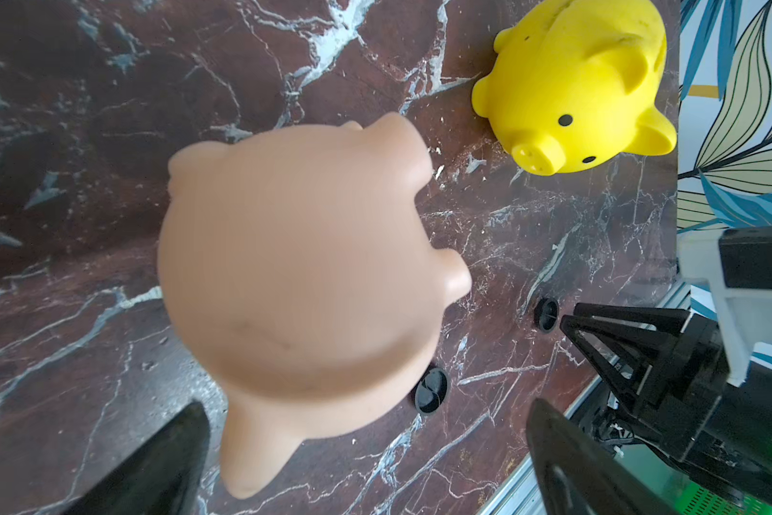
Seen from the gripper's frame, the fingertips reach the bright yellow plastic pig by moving 11.8 cm to the right, 6.7 cm up and 14.1 cm forward.
